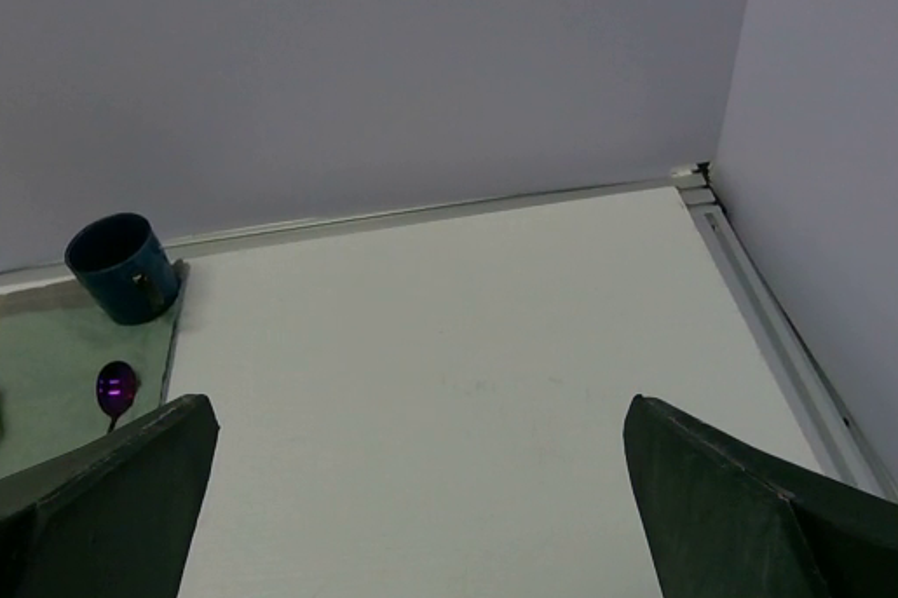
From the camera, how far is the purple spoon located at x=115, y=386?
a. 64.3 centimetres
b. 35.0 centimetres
a
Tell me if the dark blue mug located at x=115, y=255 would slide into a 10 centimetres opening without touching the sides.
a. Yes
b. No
a
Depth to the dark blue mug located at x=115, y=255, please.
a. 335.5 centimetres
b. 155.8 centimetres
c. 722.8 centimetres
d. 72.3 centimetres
d
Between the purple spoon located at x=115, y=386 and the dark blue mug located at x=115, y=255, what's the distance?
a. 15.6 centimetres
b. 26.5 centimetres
a
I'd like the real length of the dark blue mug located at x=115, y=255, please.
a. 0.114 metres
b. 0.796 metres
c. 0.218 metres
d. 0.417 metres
a
